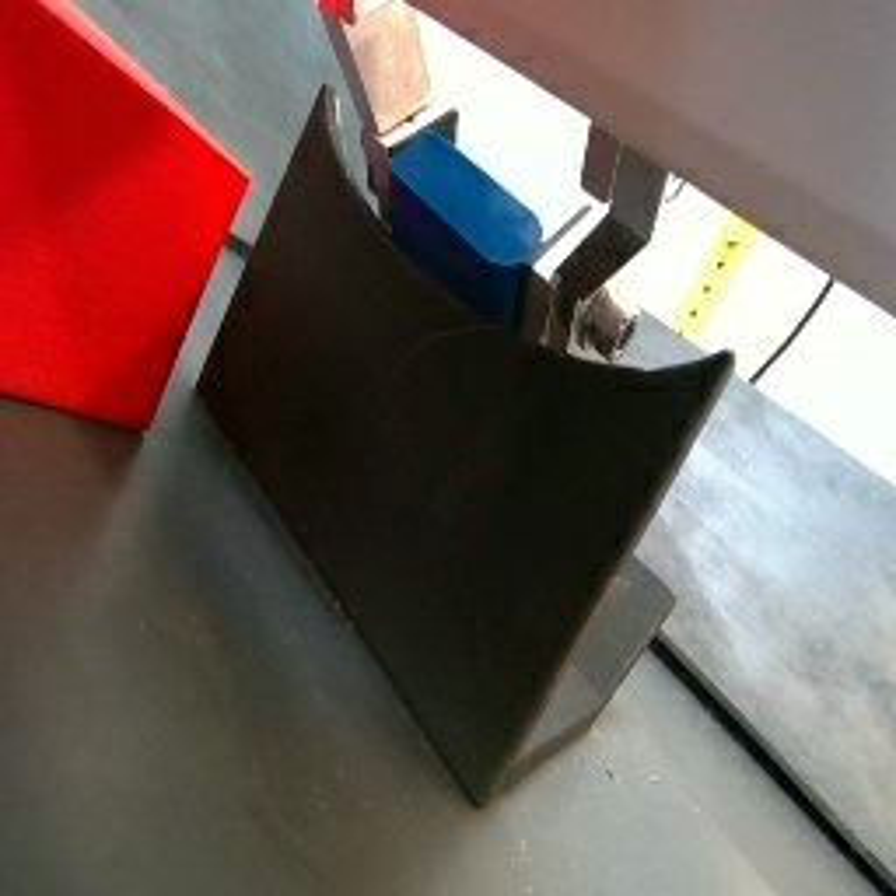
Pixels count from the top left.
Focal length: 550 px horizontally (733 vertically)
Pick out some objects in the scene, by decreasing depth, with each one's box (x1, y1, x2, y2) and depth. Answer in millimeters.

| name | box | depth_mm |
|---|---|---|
| black curved bracket | [200, 91, 732, 802] | 111 |
| red block | [0, 0, 248, 430] | 98 |

